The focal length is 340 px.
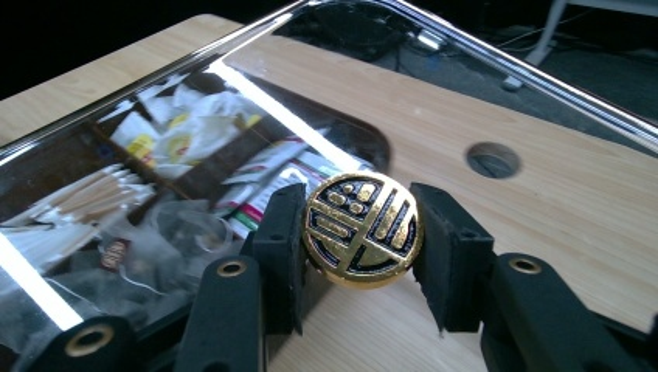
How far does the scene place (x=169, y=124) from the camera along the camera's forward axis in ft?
1.013

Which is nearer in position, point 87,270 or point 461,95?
point 87,270

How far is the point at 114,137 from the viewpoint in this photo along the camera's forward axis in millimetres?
310

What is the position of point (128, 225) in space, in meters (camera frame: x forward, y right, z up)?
(0.214, -0.128, -0.025)

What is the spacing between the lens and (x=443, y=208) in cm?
8.2

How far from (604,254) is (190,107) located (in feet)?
1.184

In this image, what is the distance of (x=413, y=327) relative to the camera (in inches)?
8.59

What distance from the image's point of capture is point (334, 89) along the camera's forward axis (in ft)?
1.342

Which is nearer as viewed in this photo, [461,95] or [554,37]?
[461,95]

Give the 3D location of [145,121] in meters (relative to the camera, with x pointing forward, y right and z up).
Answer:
(0.309, -0.169, 0.059)

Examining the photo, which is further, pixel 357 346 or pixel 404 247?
pixel 357 346

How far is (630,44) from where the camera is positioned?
5.431 ft

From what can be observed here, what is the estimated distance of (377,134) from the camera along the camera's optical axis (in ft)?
0.833

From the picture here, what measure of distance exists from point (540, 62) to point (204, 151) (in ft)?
6.112

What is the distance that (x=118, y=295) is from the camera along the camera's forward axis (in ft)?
0.597

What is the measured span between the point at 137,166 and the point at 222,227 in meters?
0.112

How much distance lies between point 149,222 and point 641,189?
0.383 meters
